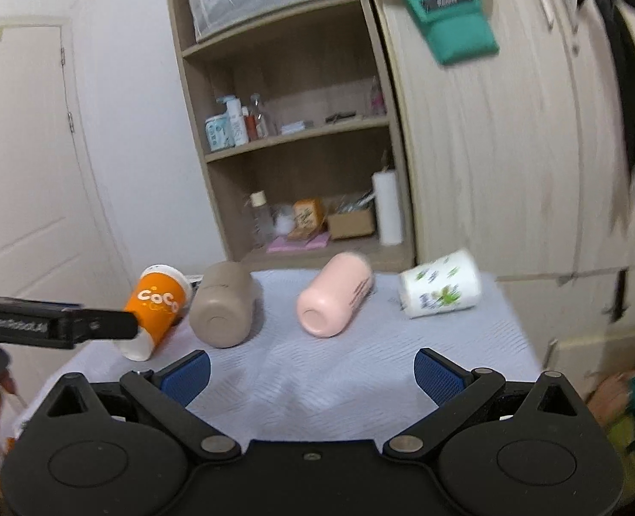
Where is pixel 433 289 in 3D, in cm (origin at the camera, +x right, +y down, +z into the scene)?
(12.3, 3.2, 32.0)

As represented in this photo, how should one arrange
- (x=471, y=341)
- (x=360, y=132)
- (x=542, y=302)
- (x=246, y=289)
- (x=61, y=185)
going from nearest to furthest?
(x=471, y=341) < (x=246, y=289) < (x=542, y=302) < (x=360, y=132) < (x=61, y=185)

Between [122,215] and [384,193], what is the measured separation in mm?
1251

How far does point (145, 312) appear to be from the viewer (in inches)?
14.24

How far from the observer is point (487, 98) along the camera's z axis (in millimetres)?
488

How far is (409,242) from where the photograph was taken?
0.720 m

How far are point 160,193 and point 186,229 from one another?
20.1cm

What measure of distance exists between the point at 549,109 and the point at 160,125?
130.5 cm

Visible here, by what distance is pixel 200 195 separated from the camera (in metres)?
1.207

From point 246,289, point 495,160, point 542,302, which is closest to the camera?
point 246,289

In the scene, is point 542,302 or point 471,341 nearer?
point 471,341

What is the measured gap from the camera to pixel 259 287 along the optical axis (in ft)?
1.503

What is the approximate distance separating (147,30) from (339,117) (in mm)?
980

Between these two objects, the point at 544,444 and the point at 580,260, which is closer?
the point at 544,444

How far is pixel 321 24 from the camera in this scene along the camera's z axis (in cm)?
64.8

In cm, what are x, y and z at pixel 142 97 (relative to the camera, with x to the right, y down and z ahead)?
(-72.9, -69.5, 107.1)

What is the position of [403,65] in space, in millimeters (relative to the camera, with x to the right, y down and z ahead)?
(162, -367, 507)

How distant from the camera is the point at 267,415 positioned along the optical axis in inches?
9.69

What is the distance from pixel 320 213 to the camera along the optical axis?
962 mm

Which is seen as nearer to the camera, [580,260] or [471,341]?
[471,341]

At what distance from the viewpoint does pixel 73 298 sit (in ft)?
3.620

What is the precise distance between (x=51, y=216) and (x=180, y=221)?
24.28 inches

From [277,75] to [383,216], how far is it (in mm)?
555
